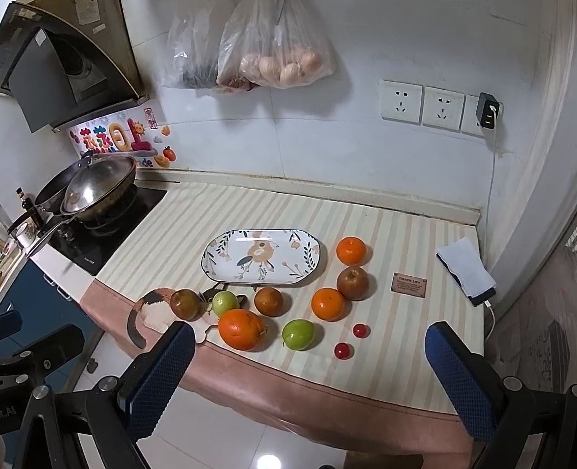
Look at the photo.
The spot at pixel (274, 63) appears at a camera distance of 47 centimeters.
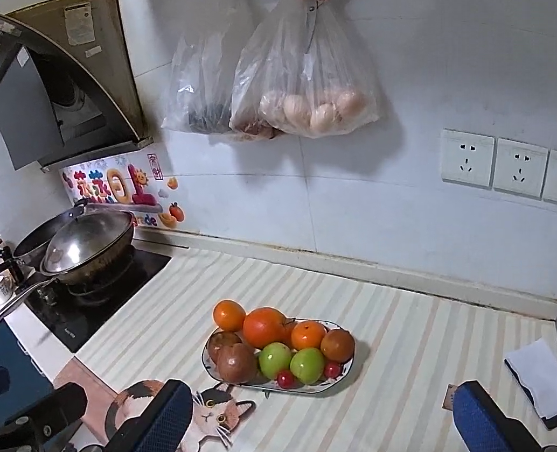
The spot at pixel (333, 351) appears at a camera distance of 48 centimeters.
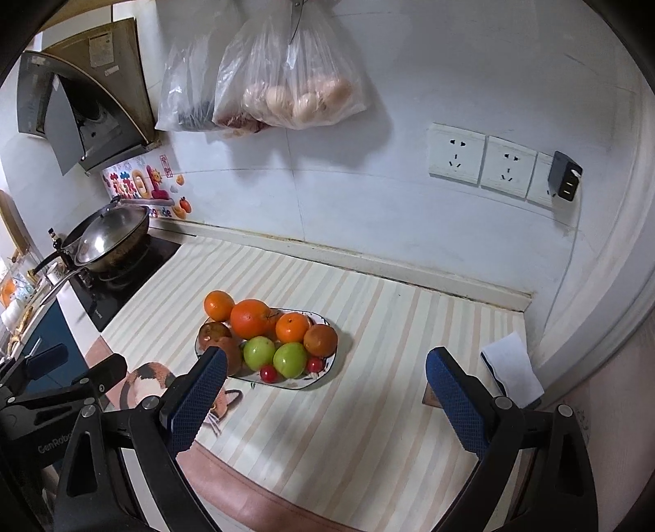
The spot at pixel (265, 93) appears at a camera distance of 29 centimeters.
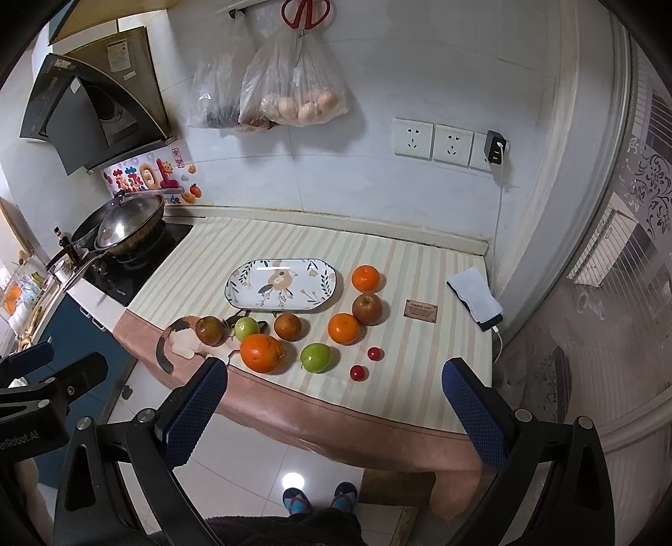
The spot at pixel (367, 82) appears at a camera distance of 42 centimeters.
